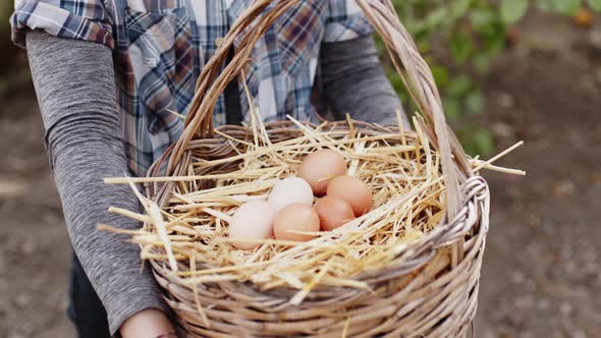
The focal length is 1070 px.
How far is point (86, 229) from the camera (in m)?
1.03
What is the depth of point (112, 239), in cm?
102.3
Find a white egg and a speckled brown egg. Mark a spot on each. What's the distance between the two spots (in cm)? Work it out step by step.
White egg: at (252, 223), depth ≈ 108.4 cm
Speckled brown egg: at (322, 169), depth ≈ 117.0 cm
Gap in the image plane ≈ 9.2 cm
Depth gap = 117.0 - 108.4 = 8.6 cm
Distance = √(gap in the image plane² + depth gap²) = √(9.2² + 8.6²) = 12.6 cm
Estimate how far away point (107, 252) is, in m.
1.01
